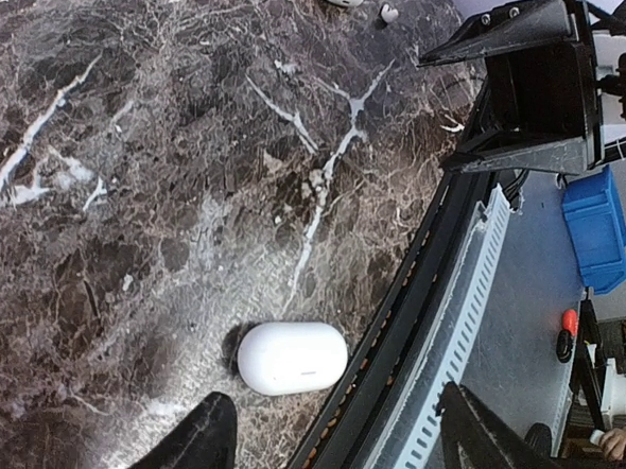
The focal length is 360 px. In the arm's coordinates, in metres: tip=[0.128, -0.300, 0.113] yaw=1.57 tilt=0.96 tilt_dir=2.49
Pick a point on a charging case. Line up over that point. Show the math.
Charging case: pixel (287, 358)
Going straight down, the gripper lands at: (206, 368)
Error right in the image ≈ 0.034 m
Error up in the image ≈ 0.008 m
Image right, in the arm's axes = (cos(yaw), sin(yaw)) = (cos(1.57), sin(1.57)) = (0.001, 1.000)
Image up, in the arm's axes = (-sin(yaw), cos(yaw)) = (-1.000, 0.001)
Move = error right × image right + error up × image up = 0.034 × (0.001, 1.000) + 0.008 × (-1.000, 0.001) = (-0.008, 0.034) m
New position = tip + move = (0.128, -0.300) + (-0.008, 0.034) = (0.120, -0.266) m
Length of the move = √((-0.008)² + 0.034²) = 0.035 m
Lined up before moving (within 0.02 m)? 0.035 ≥ 0.02, so no
